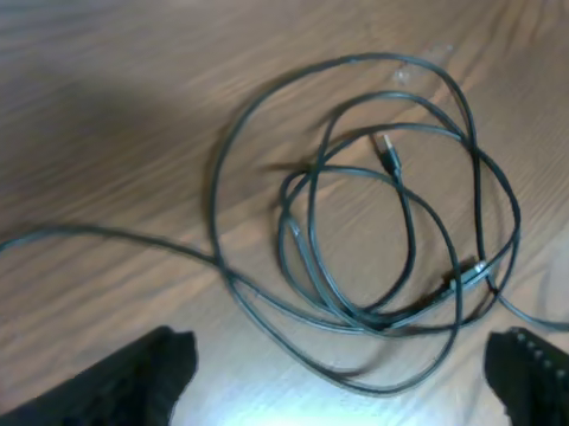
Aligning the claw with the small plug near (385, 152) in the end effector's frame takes 3.5 centimeters right and 2.0 centimeters down.
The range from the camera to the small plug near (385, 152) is 31.2 centimeters.
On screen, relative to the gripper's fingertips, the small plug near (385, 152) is higher.
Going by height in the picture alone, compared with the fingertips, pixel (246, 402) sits lower.
